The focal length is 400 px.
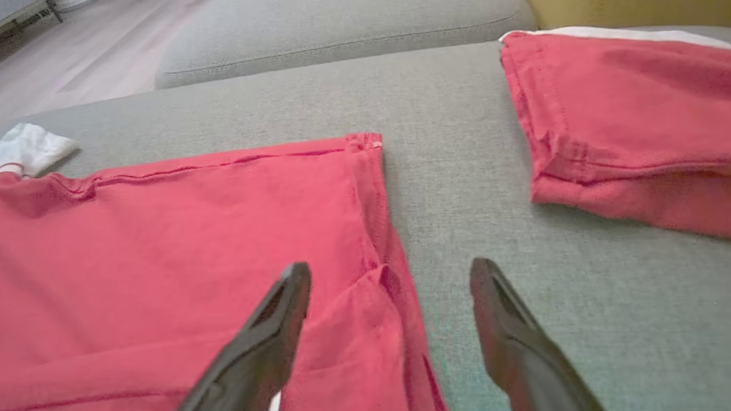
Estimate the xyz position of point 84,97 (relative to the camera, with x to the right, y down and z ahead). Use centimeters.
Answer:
(-104.2, -40.0, 153.1)

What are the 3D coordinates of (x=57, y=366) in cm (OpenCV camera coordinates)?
(-12.9, 6.7, 16.2)

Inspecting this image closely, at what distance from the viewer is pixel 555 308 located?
0.491 feet

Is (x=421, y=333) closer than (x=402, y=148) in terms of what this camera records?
Yes

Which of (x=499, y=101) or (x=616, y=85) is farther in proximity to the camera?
(x=499, y=101)

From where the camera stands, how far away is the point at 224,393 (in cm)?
6.8

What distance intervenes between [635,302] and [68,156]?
379 mm

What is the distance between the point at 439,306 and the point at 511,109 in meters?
0.15

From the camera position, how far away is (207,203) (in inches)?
9.01

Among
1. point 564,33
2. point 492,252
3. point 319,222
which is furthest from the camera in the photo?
point 564,33

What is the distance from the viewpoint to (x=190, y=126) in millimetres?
309

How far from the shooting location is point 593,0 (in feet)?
1.49

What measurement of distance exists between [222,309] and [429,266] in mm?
94

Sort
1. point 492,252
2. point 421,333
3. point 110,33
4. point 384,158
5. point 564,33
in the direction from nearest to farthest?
point 421,333 → point 492,252 → point 384,158 → point 564,33 → point 110,33

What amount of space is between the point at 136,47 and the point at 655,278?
7.212ft

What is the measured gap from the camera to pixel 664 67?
0.656 feet

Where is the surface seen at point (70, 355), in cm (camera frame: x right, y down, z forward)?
(-13.1, 6.7, 17.2)

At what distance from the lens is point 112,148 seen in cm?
30.5

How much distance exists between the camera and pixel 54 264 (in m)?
0.21

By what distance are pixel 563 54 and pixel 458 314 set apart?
160 millimetres

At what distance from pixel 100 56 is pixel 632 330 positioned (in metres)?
2.29

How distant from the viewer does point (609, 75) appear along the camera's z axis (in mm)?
198
